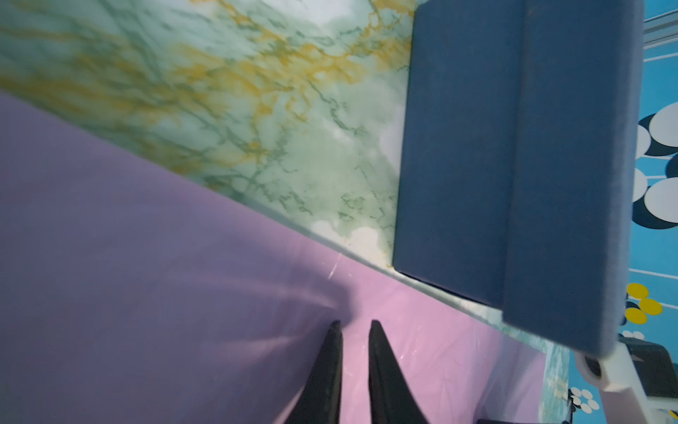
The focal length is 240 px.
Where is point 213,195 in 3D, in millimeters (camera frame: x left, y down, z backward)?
(40, 0, -67)

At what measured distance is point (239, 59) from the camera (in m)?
0.071

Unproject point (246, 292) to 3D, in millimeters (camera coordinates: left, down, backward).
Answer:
(34, 28, -74)

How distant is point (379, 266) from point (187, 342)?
76mm

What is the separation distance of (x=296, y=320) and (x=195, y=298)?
0.034 meters

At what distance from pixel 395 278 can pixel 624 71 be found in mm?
105

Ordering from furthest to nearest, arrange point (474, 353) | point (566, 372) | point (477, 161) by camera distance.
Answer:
point (566, 372), point (474, 353), point (477, 161)

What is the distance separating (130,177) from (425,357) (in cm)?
15.7

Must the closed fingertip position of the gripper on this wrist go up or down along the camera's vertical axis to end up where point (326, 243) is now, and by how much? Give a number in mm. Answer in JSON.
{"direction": "up", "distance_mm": 34}

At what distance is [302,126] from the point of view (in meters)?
0.085

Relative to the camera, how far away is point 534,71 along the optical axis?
0.261ft

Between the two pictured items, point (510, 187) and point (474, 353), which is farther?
point (474, 353)

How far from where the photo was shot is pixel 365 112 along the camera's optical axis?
104 millimetres

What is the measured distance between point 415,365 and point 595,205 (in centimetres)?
11.5

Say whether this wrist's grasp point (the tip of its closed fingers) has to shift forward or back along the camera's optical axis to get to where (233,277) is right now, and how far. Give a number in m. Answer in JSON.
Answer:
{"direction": "back", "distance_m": 0.023}

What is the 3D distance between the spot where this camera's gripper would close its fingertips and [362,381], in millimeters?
32

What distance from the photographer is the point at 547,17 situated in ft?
0.256

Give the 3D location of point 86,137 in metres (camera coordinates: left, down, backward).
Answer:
(0.058, -0.012, -0.051)

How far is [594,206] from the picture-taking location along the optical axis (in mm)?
67

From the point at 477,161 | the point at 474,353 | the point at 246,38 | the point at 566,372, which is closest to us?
the point at 246,38

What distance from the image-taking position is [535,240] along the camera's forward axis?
7.6 centimetres

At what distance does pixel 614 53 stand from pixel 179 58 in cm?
11.9

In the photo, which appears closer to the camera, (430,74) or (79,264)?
(79,264)

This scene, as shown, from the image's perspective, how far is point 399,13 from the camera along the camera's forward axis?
115 mm

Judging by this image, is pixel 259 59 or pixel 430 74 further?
pixel 430 74

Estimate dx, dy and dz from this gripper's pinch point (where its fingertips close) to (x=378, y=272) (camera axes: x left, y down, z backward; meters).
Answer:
(-0.013, -0.017, -0.019)

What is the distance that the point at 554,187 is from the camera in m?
0.073
